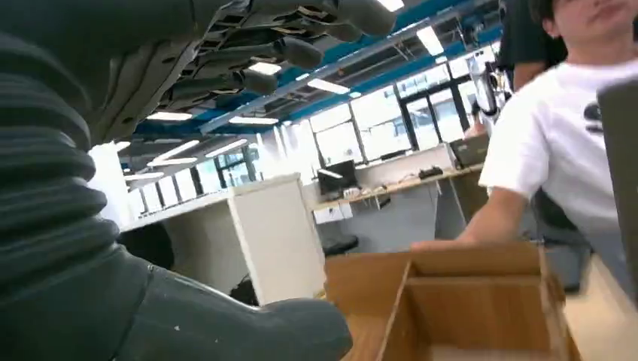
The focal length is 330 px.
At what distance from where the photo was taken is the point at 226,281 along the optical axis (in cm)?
65.7

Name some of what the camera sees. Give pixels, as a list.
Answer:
- box (466,301)

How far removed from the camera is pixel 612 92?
24.4 centimetres

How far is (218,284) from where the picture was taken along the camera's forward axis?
2.187 ft
